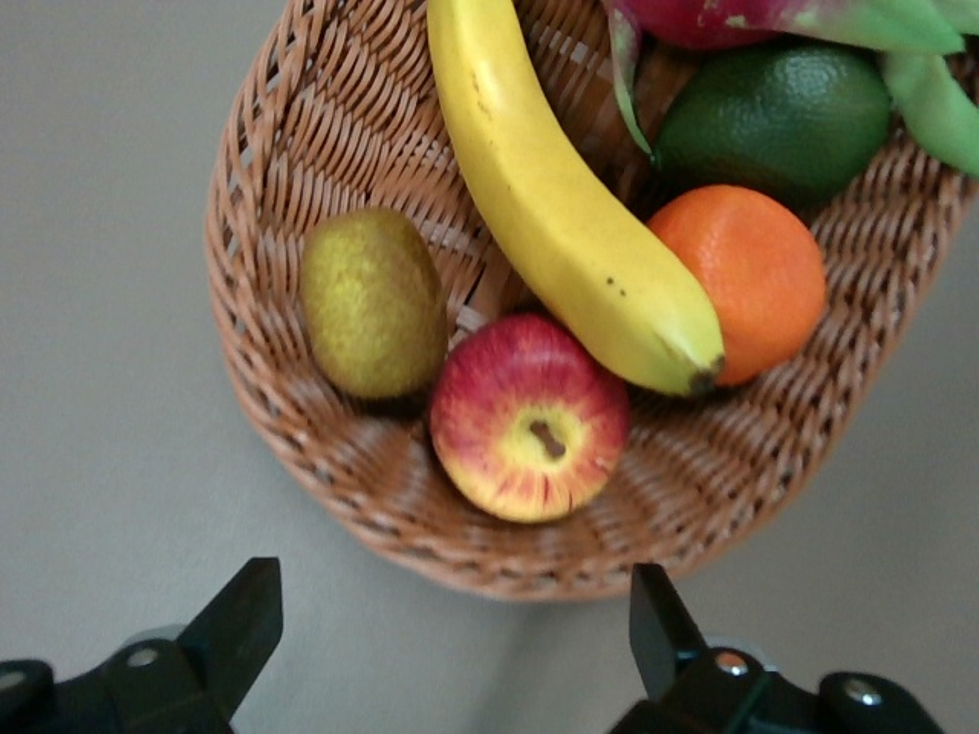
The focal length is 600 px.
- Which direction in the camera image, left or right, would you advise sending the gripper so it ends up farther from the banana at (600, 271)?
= left
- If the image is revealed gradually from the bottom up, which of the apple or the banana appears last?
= the banana
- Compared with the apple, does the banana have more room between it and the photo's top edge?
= no
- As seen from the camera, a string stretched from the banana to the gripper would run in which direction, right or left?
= left
